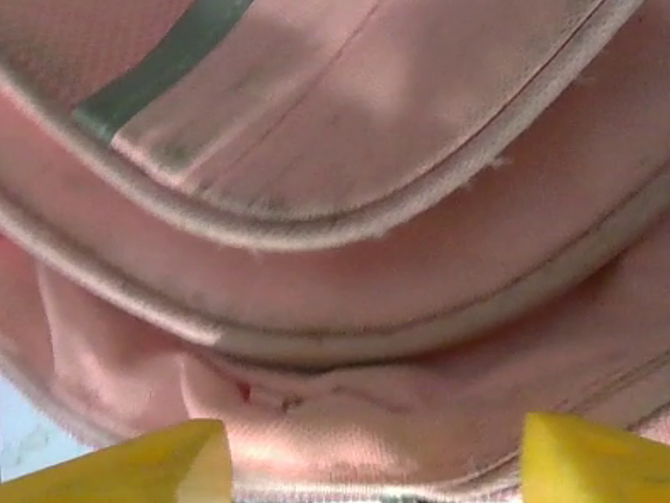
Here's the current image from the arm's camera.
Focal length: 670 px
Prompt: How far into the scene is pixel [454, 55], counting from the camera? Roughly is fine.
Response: 4 inches

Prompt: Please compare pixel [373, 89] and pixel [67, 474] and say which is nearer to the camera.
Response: Pixel [67, 474]

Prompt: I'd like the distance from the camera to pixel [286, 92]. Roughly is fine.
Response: 5 inches

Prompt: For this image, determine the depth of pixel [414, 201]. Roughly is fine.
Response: 4 inches

